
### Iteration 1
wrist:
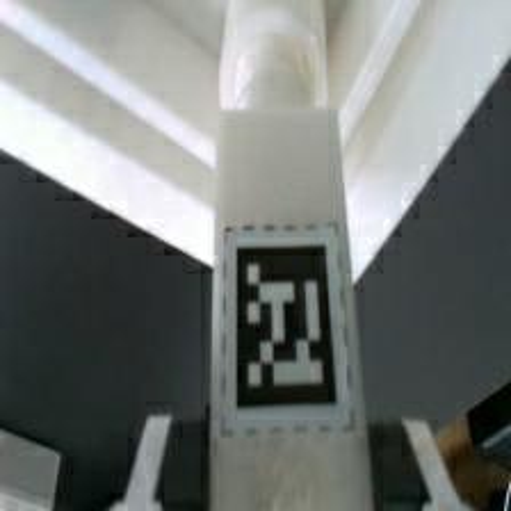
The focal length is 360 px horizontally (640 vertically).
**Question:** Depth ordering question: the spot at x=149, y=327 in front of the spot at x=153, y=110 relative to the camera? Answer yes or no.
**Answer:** No.

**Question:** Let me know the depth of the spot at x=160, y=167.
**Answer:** Estimated at 13 cm.

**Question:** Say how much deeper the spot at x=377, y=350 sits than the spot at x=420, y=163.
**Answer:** About 11 cm.

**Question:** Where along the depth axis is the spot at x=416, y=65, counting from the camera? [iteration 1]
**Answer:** It's 10 cm away.


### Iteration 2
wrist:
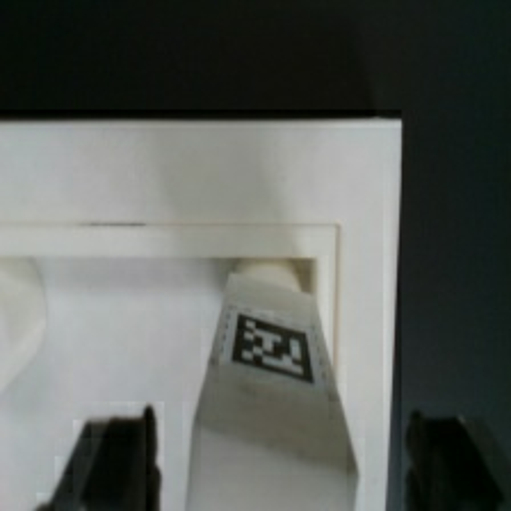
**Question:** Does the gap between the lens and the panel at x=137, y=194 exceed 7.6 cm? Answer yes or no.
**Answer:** Yes.

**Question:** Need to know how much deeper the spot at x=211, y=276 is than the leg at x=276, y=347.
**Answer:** Looks like 6 cm.

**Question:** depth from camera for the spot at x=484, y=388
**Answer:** 16 cm, roughly.

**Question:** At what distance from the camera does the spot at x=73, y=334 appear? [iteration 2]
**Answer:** The spot at x=73, y=334 sits about 16 cm away.

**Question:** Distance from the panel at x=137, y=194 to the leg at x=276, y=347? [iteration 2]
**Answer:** That's roughly 6 cm.

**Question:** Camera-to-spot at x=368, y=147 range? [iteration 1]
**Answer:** About 12 cm.

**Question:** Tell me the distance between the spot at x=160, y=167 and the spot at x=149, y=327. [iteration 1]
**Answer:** 12 cm or so.

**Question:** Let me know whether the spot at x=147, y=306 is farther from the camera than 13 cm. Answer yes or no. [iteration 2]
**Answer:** Yes.

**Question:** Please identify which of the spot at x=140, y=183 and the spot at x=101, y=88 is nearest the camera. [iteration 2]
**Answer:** The spot at x=140, y=183 is nearer.

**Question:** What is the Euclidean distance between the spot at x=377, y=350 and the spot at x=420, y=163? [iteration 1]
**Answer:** Estimated: 12 cm.

